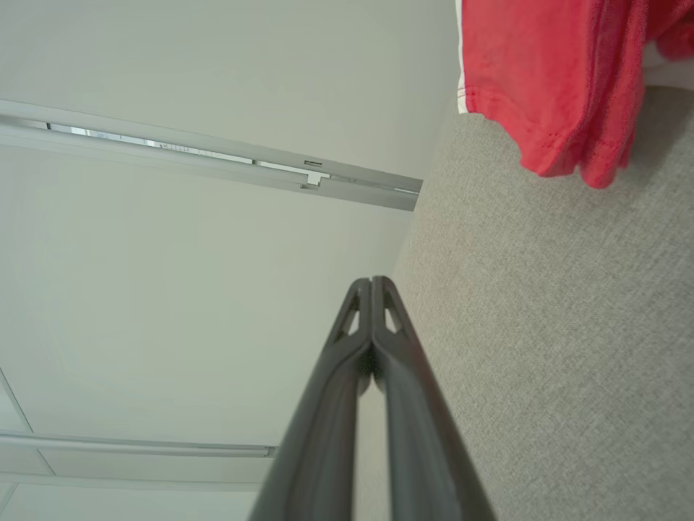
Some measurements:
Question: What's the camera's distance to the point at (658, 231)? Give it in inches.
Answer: 5.2

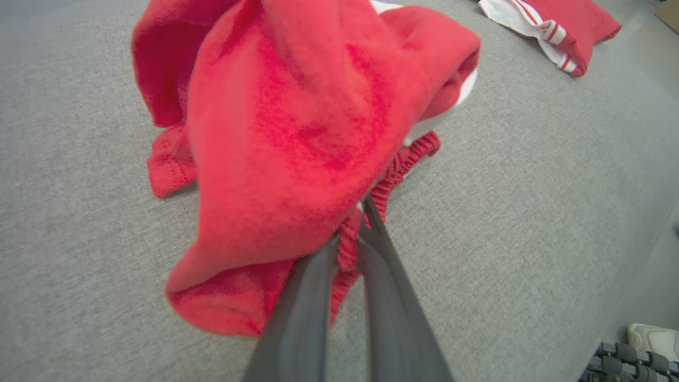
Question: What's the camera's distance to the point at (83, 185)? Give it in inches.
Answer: 4.9

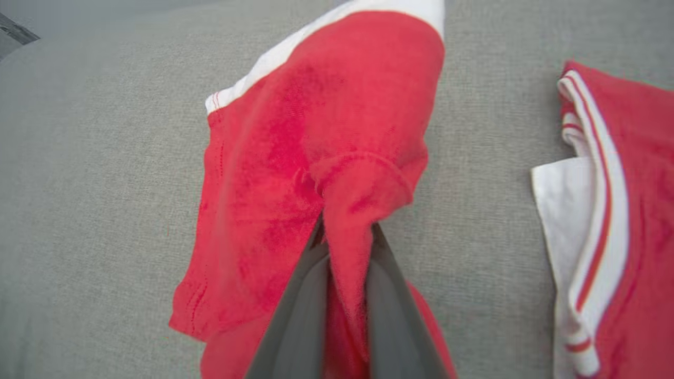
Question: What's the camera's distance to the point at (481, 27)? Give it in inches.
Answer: 7.7

